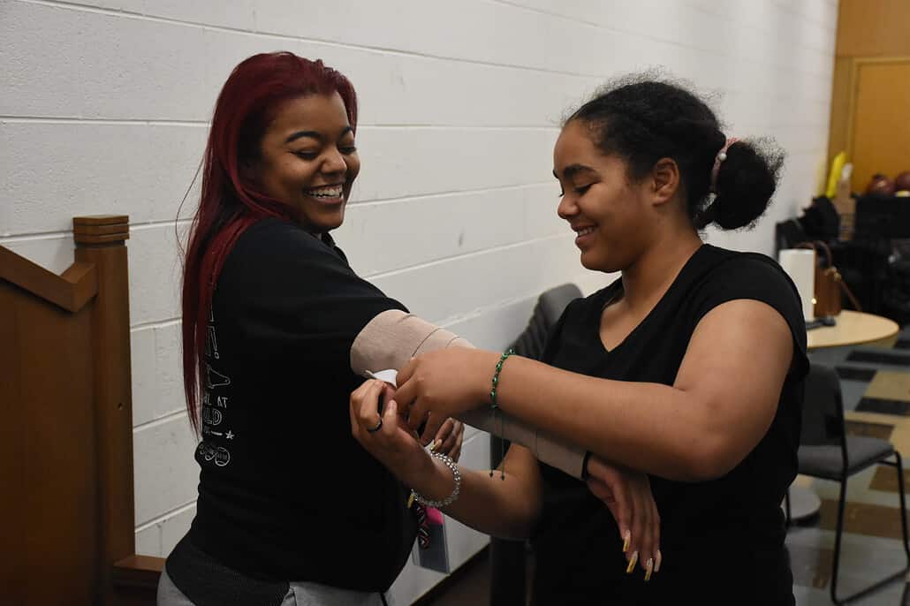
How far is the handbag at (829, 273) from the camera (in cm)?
423.0
